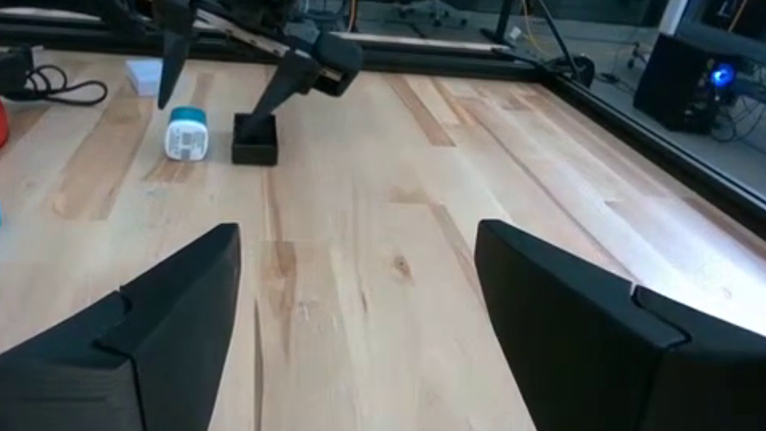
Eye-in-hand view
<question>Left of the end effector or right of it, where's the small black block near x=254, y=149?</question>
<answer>left</answer>
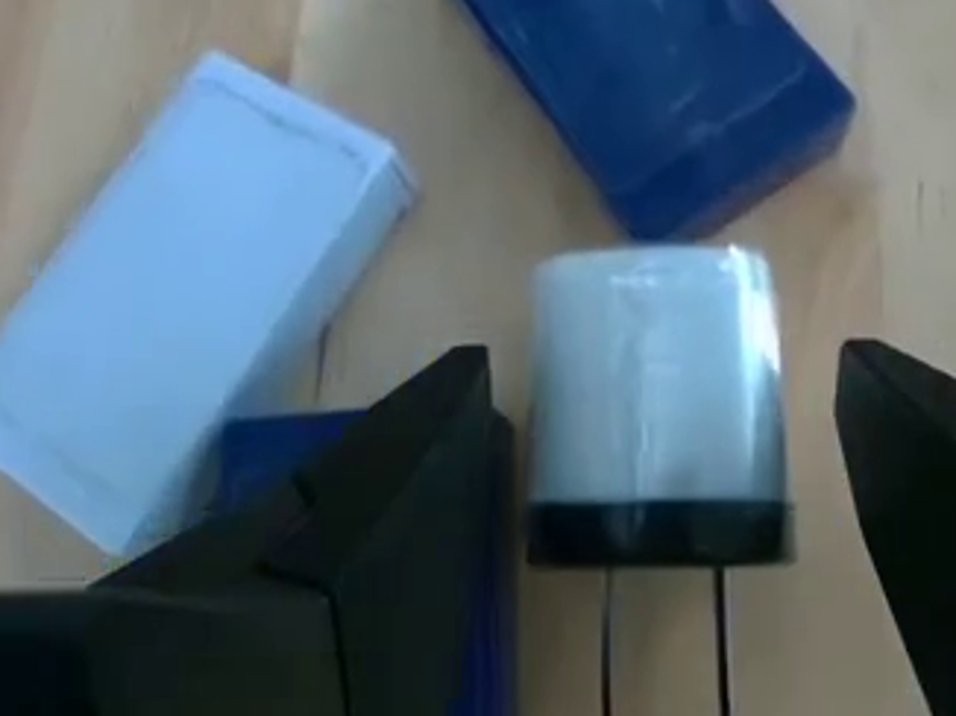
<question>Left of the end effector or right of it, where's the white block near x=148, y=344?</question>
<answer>left</answer>
